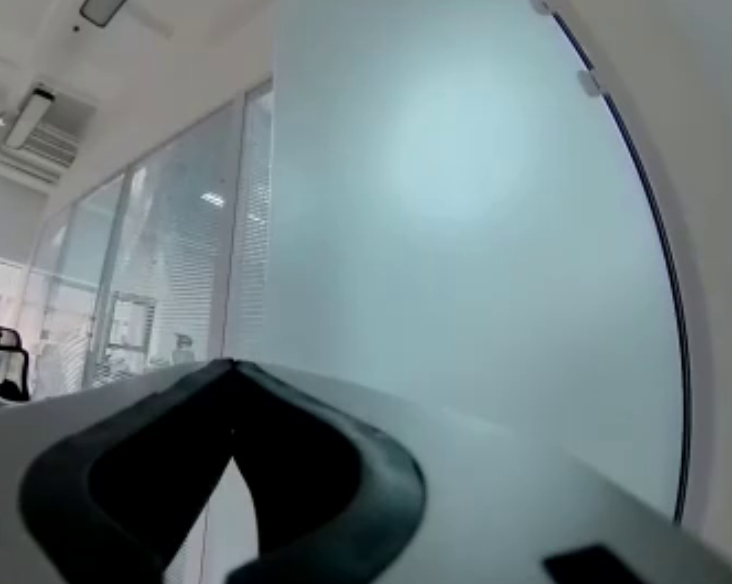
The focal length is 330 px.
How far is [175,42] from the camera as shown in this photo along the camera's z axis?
1927 mm

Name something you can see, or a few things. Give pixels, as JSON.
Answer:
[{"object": "glass door", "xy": [446, 203]}]

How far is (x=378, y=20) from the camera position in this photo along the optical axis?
0.702m

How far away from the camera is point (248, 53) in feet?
4.724

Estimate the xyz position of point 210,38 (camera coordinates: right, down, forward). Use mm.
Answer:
(-969, -1725, 1668)

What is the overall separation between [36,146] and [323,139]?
410.6 centimetres

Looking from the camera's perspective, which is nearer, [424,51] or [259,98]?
[424,51]

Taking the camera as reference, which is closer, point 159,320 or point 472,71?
point 472,71

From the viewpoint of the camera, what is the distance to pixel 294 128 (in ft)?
1.883

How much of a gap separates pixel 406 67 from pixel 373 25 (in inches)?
6.32

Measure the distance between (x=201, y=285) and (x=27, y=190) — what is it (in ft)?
12.777

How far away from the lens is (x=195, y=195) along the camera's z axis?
4.739 feet

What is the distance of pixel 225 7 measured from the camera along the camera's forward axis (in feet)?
5.426

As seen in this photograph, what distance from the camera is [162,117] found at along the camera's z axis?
175.6cm

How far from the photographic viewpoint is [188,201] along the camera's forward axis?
4.794 ft

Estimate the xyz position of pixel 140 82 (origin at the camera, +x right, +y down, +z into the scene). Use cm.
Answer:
(-196.4, -185.5, 211.8)

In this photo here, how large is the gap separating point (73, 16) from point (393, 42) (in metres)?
3.002

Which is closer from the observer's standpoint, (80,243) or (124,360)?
(124,360)
